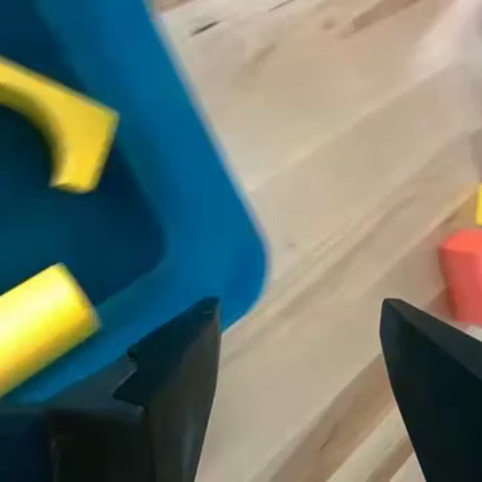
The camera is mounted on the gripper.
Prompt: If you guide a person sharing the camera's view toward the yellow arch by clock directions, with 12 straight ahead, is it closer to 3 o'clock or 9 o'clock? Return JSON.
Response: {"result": "9 o'clock"}

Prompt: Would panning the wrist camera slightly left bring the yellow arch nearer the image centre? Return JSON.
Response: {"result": "yes"}

